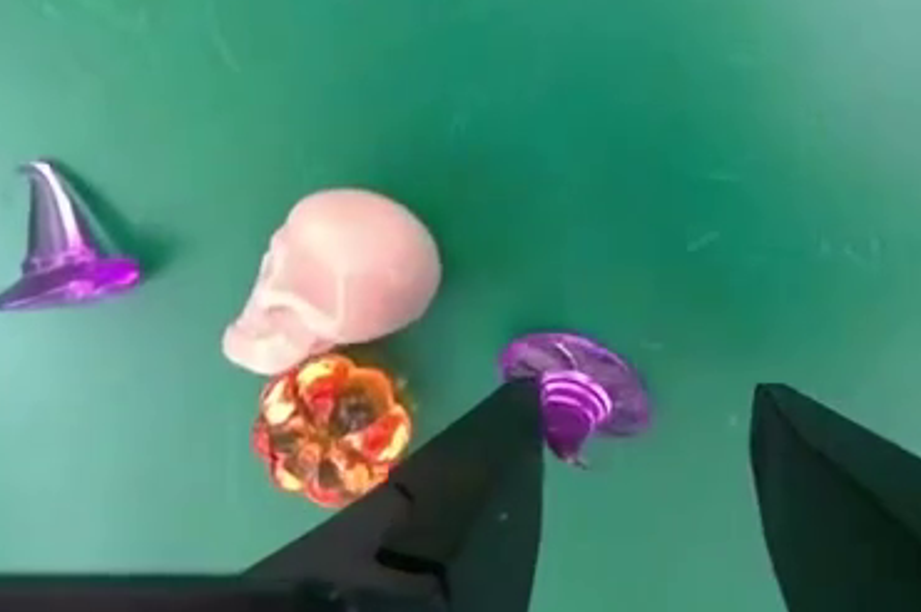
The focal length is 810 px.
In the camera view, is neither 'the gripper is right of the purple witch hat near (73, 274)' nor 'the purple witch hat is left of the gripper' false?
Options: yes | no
yes
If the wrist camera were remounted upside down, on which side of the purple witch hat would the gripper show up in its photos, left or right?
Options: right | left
left
